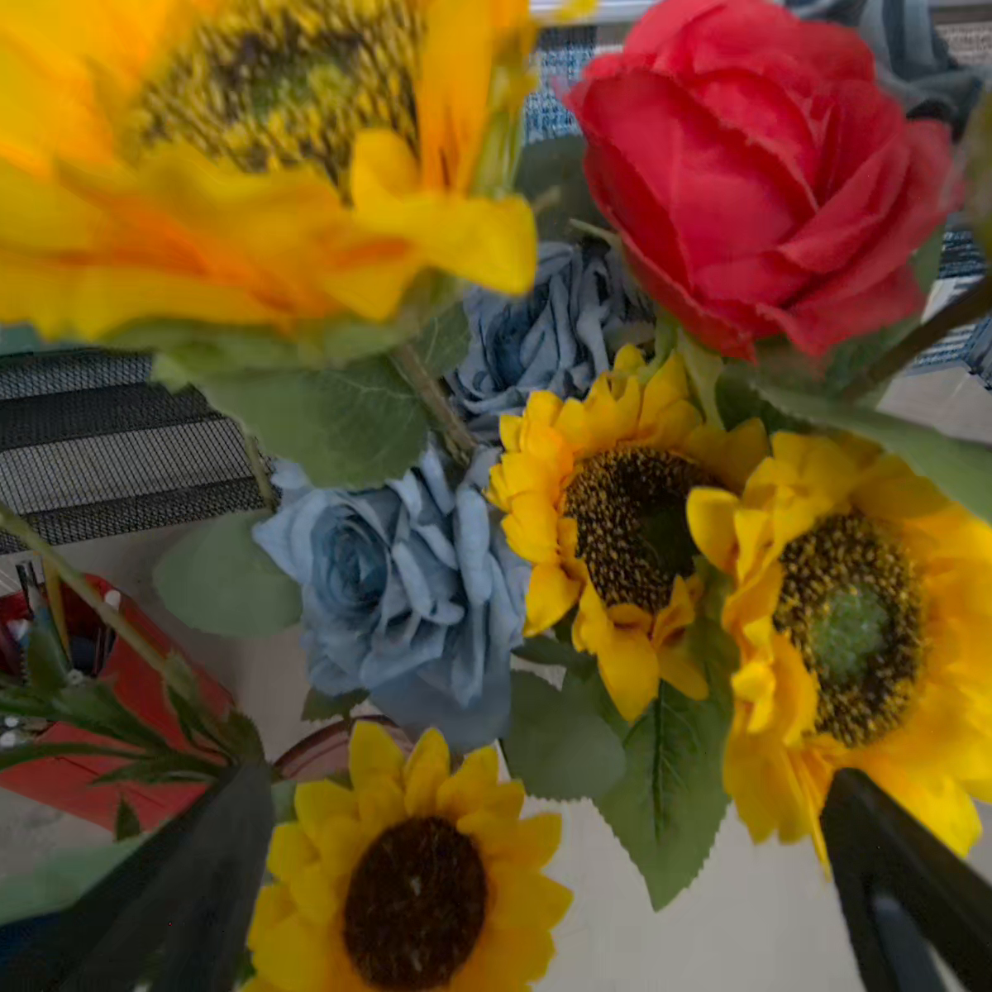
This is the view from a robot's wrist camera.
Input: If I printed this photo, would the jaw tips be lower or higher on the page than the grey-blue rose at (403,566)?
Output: lower
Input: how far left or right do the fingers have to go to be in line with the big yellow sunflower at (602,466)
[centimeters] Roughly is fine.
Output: right 1 centimeter
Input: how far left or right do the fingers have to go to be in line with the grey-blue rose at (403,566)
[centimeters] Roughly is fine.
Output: left 4 centimeters
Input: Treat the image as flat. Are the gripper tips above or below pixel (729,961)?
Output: above
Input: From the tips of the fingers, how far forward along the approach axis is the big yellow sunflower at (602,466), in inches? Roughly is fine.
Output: 3 inches
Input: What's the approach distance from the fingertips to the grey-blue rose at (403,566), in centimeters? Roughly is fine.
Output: 4 centimeters
